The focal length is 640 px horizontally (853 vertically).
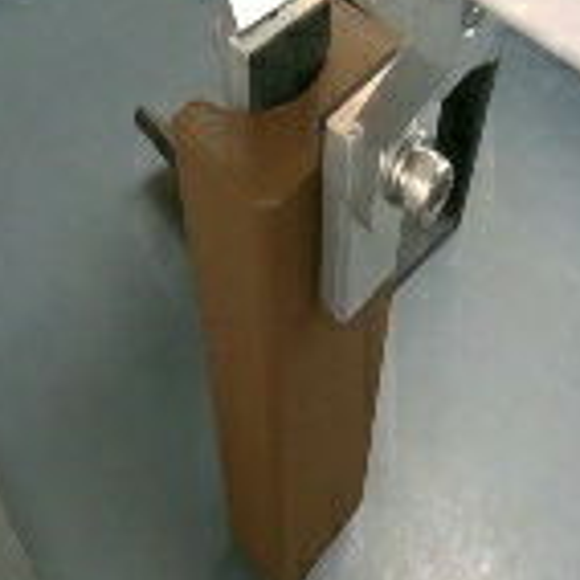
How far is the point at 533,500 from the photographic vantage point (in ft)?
0.826

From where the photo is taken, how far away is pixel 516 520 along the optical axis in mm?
248

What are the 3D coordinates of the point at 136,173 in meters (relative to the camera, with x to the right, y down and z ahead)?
(-0.080, -0.045, 0.336)

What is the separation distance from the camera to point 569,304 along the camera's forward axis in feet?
0.973

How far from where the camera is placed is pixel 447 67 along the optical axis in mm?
108

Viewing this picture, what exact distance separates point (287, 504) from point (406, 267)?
13.2 centimetres

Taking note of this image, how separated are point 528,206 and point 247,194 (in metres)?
0.232

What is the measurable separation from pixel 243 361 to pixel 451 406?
13.7 centimetres

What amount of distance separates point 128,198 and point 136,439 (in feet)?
0.345

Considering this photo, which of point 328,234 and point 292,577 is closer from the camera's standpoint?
point 328,234

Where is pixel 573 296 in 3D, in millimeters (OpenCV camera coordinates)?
(133, 2, 299)

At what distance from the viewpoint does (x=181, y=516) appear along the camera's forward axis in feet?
0.817

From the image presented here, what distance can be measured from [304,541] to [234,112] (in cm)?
12.3

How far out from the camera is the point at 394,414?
27.0 centimetres

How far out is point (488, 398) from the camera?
274mm

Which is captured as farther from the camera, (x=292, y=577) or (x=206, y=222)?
(x=292, y=577)

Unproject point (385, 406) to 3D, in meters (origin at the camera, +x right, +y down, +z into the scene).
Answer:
(0.041, 0.038, 0.272)

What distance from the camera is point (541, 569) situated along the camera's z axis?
23.9cm

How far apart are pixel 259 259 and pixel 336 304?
2.1 centimetres

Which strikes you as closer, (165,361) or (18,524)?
(18,524)

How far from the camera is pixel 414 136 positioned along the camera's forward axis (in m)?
0.124

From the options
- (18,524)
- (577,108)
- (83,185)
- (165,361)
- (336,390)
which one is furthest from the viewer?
(577,108)

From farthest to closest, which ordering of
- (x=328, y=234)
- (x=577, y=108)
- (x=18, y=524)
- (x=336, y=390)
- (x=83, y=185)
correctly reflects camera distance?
(x=577, y=108) > (x=83, y=185) > (x=18, y=524) > (x=336, y=390) > (x=328, y=234)
